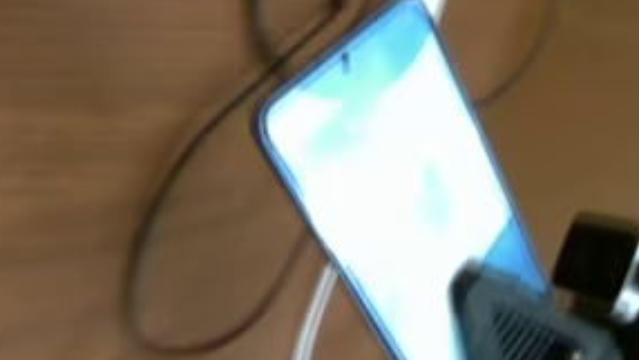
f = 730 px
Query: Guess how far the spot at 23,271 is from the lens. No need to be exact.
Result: The depth is 37 centimeters.
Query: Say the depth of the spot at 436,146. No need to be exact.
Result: Close to 26 centimeters.
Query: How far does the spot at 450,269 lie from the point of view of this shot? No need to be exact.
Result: Depth: 27 centimeters.
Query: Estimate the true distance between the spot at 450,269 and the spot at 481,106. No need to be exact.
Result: Just about 75 centimeters.
